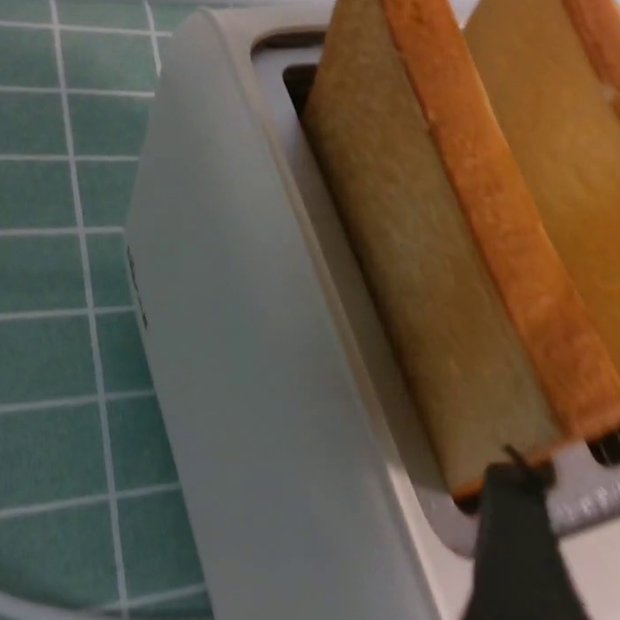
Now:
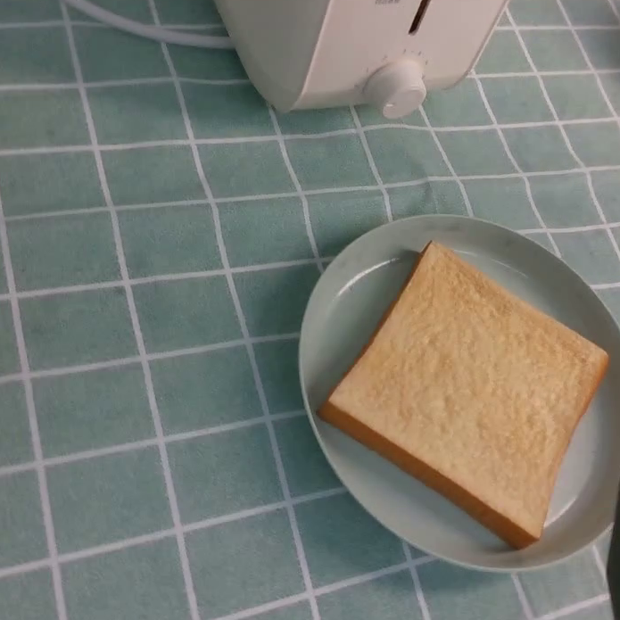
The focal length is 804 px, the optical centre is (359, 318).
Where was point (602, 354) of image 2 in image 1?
out of view
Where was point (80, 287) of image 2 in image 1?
out of view
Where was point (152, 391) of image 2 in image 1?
out of view
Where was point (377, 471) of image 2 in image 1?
out of view
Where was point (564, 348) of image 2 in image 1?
out of view
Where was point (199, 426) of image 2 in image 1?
out of view
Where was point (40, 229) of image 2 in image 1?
out of view
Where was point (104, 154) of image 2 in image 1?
out of view
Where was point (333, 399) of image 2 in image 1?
out of view
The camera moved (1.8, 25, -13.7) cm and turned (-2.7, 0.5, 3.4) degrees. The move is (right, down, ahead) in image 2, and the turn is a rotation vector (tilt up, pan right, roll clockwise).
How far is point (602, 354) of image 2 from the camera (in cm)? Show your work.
In image 1: out of view, so can't triangulate
Depth by eye ≈ 39.7 cm
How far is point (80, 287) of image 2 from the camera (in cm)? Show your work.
In image 1: out of view, so can't triangulate
Depth by eye ≈ 35.8 cm
